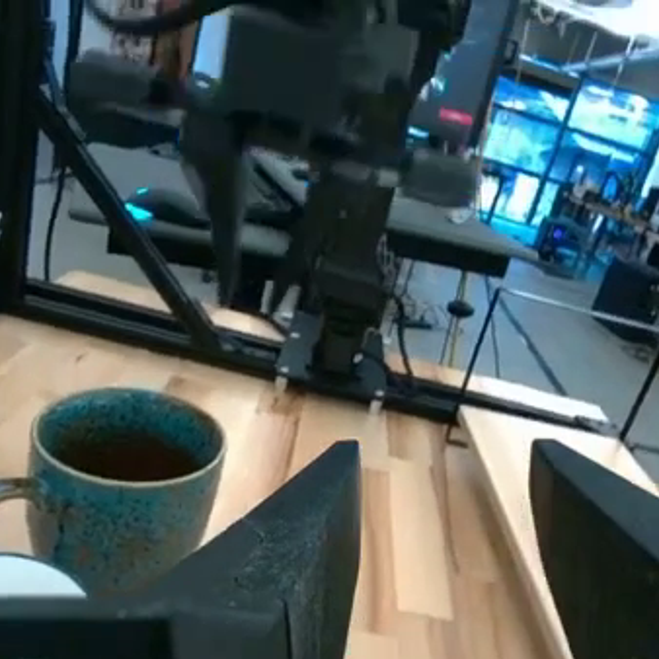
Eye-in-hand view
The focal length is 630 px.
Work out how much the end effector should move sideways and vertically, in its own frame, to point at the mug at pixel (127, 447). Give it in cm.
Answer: left 17.5 centimetres, down 13.5 centimetres
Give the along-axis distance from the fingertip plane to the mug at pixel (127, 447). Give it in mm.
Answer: 250 millimetres
